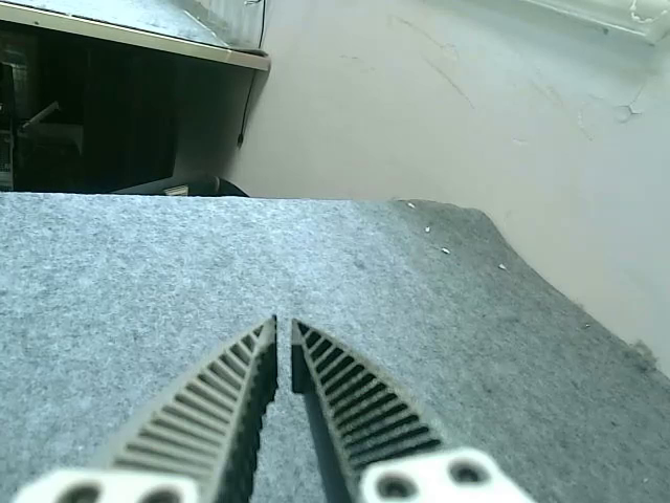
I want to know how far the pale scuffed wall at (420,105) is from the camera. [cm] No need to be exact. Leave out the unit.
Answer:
71
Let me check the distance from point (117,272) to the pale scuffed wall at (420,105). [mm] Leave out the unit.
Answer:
541
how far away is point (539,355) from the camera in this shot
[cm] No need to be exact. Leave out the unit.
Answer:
35
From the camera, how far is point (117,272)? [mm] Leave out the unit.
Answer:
300
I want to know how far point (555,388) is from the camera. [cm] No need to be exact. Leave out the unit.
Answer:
33
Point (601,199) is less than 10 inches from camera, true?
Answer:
No.
